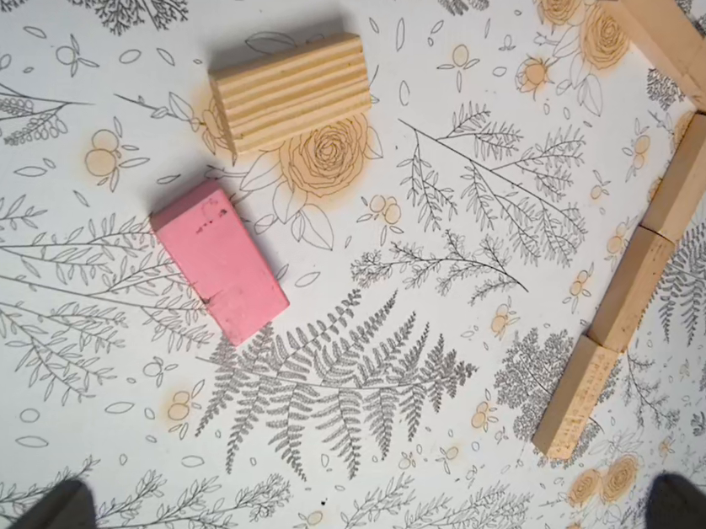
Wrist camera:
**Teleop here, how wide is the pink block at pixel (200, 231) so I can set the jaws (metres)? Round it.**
0.03 metres

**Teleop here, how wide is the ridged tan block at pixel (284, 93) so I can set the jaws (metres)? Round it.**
0.03 metres

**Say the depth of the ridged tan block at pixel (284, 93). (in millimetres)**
216 millimetres

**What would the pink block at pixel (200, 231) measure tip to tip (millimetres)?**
61 millimetres

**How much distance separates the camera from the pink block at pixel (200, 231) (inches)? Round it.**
8 inches

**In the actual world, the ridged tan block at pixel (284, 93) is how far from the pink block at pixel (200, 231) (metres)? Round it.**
0.06 metres

